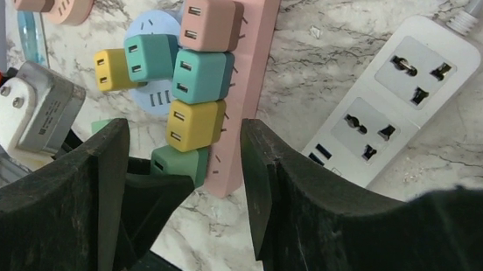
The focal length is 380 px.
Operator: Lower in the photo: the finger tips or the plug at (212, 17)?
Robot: The finger tips.
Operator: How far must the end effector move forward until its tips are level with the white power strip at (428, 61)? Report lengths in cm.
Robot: ~6.8 cm.
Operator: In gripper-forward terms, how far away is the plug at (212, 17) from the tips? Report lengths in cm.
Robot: ~13.6 cm.
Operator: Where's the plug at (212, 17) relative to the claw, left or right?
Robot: Right.
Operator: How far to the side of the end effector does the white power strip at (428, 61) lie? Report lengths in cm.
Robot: Right by 14.1 cm.
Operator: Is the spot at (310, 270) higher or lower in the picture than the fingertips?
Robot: Lower.
